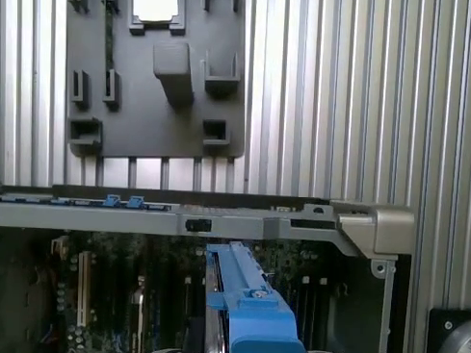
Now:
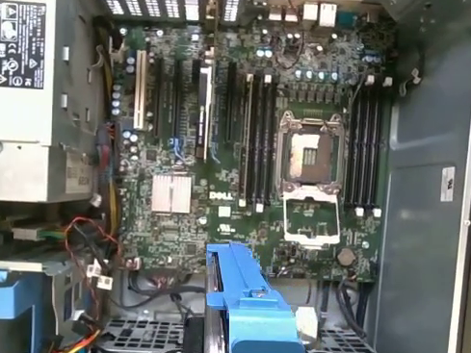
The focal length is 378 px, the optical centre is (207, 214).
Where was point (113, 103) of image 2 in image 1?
[57, 300]
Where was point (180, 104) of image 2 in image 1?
[123, 297]
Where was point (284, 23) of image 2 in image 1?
hidden
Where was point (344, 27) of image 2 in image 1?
hidden
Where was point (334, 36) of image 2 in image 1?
hidden
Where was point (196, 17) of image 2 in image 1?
hidden
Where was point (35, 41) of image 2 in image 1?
out of view
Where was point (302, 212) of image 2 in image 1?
out of view
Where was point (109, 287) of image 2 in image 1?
out of view
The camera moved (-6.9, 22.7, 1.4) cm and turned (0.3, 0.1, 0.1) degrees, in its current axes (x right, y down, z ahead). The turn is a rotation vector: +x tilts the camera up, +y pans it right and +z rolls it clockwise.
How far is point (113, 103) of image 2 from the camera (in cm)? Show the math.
Match in image 1: (57, 300)
Lens distortion: small
Without the rotation = (57, 300) rotated by (-0.3, -0.1, -0.1) degrees = (56, 302)
Parallax in y = 302 - 103 = 199 px
Pixels from centre = 302 - 214 = 88 px
Depth = (focal length * move down - pixels from centre * move ahead) / parallax = (378 * 22.7 - 88 * 1.4) / 199 = (8580.6 - 123.2) / 199 = 8457.4 / 199 = 42.5 cm
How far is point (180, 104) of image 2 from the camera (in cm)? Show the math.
Match in image 1: (123, 297)
Lens distortion: small
Without the rotation = (123, 297) rotated by (-0.3, -0.1, -0.1) degrees = (122, 299)
Parallax in y = 299 - 104 = 195 px
Pixels from centre = 299 - 214 = 85 px
Depth = (focal length * move down - pixels from centre * move ahead) / parallax = (378 * 22.7 - 85 * 1.4) / 195 = (8580.6 - 119) / 195 = 8461.6 / 195 = 43.4 cm
